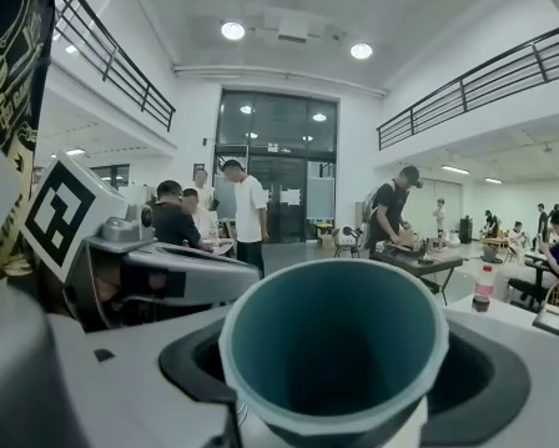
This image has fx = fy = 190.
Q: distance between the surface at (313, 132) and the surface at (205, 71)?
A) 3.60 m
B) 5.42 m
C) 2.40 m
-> A)
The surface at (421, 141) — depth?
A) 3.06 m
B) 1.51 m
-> A)
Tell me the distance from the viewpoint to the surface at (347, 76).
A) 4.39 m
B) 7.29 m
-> A)
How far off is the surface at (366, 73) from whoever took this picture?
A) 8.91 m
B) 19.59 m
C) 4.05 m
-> C)
